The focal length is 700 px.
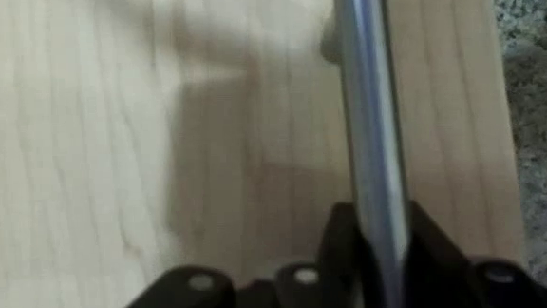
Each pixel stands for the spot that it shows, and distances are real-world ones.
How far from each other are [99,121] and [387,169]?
79 mm

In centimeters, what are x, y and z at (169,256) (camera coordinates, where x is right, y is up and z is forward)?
(-2.7, -2.7, 17.9)

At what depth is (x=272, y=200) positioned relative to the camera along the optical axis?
18.5 centimetres

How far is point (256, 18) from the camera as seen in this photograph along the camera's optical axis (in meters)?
0.195

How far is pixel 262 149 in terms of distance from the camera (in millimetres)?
188

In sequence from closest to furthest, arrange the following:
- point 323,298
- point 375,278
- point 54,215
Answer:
point 323,298 < point 375,278 < point 54,215

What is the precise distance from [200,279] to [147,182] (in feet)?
0.211

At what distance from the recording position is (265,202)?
185 millimetres

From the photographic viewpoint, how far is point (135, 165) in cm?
18.2

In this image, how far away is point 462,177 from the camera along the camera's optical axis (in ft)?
0.616

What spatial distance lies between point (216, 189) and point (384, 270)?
56 mm

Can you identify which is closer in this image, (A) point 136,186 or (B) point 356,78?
(B) point 356,78

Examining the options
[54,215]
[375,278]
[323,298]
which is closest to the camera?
[323,298]

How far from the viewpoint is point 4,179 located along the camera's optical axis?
17.6 cm

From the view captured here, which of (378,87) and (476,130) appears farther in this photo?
(476,130)

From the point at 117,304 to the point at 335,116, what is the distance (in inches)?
3.02

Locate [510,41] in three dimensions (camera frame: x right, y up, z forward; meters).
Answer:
(0.173, 0.082, 0.519)

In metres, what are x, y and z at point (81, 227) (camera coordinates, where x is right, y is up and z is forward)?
(-0.050, -0.019, 0.177)

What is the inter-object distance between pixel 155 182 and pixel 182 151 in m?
0.011

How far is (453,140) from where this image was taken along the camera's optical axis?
0.189 metres

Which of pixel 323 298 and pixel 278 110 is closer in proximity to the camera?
pixel 323 298

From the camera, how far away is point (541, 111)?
1.682 feet

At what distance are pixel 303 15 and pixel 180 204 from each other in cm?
6.3
